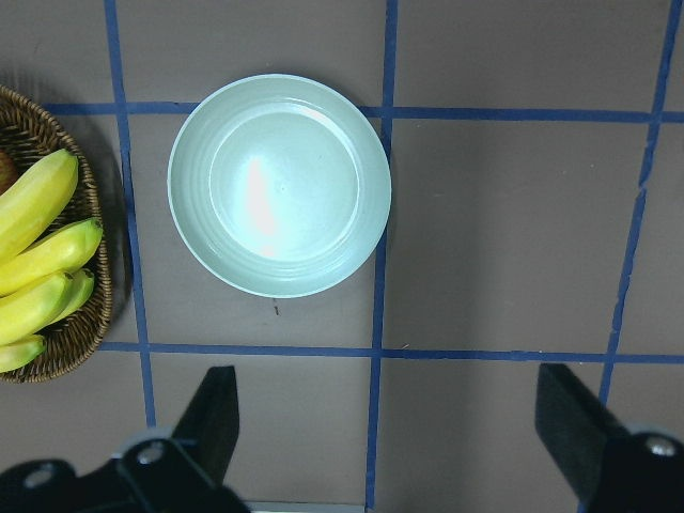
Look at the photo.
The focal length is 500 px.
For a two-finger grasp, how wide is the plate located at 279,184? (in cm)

19.8 centimeters

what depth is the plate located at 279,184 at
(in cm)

46.2 centimeters

